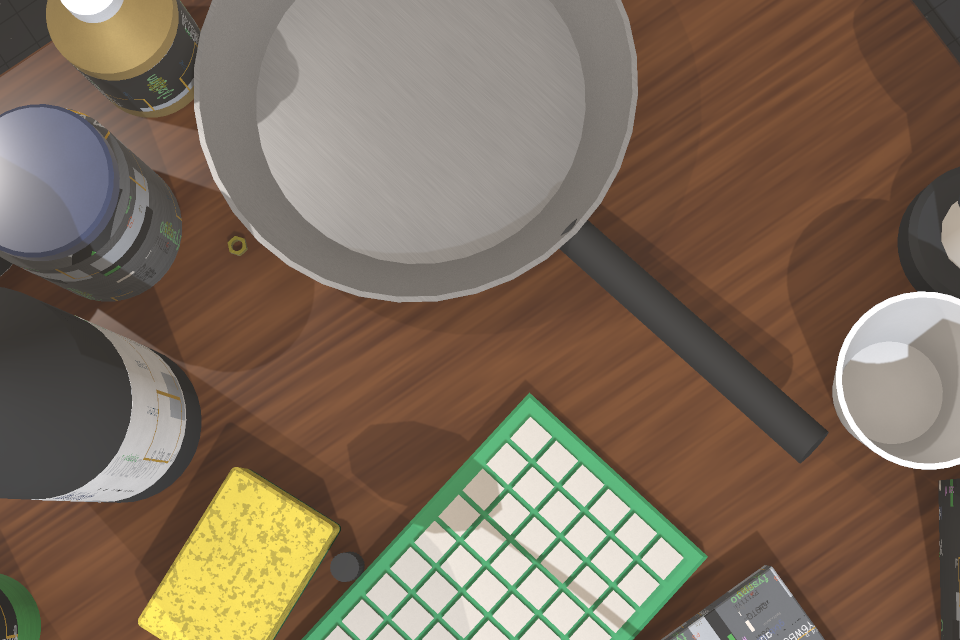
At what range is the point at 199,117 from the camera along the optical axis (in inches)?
34.71

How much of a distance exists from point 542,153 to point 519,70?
0.162 ft

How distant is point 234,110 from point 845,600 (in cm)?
42.8

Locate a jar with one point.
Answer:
[82, 205]

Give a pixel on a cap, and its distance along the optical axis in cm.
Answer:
(347, 566), 86.7 cm

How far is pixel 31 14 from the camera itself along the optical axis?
170.6 centimetres

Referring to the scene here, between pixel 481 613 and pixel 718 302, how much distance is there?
0.214m

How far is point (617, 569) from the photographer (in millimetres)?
872

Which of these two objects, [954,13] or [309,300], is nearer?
[309,300]

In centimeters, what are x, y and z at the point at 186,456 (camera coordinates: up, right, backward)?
(-7.4, -15.9, -88.9)

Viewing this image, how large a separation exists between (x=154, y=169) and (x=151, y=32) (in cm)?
11.4

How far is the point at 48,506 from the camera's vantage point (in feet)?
2.968

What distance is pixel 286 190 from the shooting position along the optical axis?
0.917 metres

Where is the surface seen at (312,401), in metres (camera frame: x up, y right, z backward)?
(-0.045, -0.093, -0.906)

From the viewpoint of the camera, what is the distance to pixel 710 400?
0.898m

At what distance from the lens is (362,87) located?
92.3 cm

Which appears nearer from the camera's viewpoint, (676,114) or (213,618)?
(213,618)

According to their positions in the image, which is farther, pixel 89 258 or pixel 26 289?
pixel 26 289

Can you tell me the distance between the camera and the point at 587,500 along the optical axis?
87.7 cm
